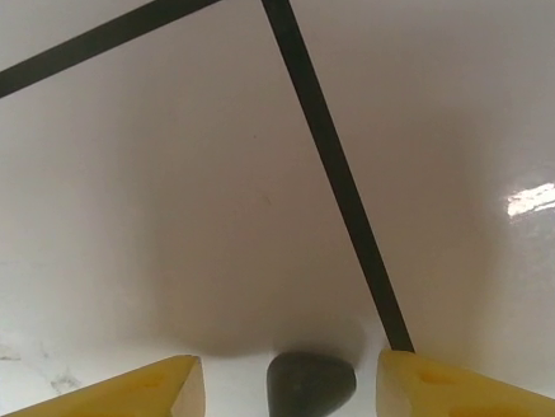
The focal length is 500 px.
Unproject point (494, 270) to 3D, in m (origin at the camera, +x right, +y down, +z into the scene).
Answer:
(0.037, 0.010, 0.086)

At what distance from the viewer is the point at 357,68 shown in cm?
7.6

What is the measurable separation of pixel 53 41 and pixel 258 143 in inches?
1.48

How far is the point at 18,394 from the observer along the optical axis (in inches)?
4.54

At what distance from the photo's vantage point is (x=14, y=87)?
0.282 feet

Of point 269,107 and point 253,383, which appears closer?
point 269,107

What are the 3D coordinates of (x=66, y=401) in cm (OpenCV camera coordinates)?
(-3.0, 2.8, 7.3)

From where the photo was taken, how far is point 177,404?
0.243 ft

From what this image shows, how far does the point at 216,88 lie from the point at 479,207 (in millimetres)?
47

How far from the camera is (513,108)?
0.075 m

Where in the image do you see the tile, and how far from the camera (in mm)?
[128, 137], 86 mm

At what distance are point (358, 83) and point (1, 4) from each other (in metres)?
0.059

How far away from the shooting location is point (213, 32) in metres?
0.077

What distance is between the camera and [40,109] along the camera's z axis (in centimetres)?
8.7

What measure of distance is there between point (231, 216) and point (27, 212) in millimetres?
40

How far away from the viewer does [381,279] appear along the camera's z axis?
9.0cm

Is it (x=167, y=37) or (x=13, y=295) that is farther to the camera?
(x=13, y=295)
